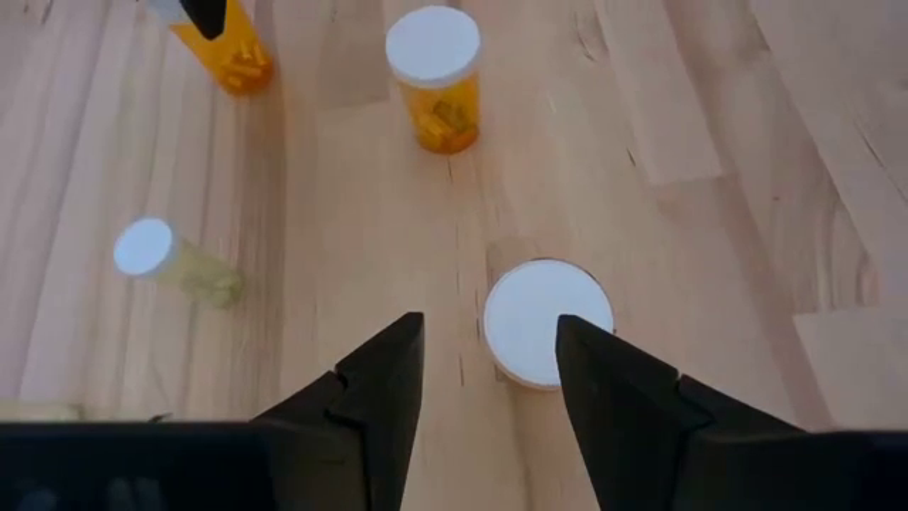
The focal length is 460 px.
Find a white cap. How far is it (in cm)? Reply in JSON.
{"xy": [433, 36], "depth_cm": 21.3}
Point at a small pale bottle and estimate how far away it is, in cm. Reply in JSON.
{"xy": [156, 256], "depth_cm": 19.1}
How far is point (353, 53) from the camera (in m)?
0.302
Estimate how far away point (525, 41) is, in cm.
29.2
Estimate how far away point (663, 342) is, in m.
0.219
